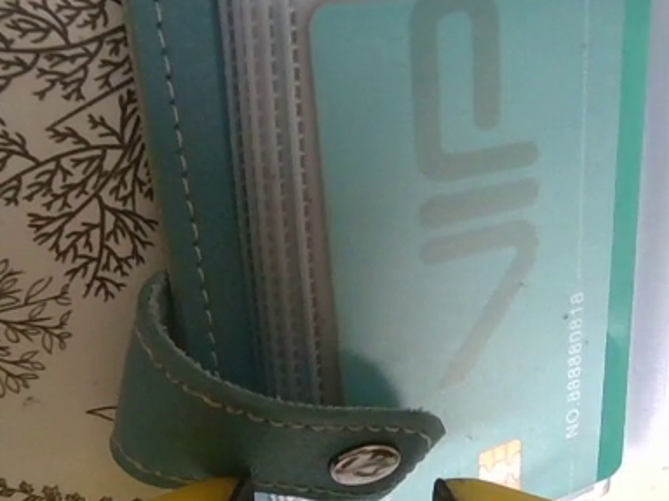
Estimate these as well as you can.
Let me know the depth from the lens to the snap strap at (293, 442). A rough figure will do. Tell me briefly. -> 84 mm, roughly.
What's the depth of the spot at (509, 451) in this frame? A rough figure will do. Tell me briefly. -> Somewhere near 109 mm.
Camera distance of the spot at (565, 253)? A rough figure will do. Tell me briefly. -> Roughly 105 mm.
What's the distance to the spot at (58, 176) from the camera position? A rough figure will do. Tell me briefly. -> Roughly 83 mm.
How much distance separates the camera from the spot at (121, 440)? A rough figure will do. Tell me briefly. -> Close to 89 mm.
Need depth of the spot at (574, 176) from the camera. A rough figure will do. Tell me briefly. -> Around 101 mm.
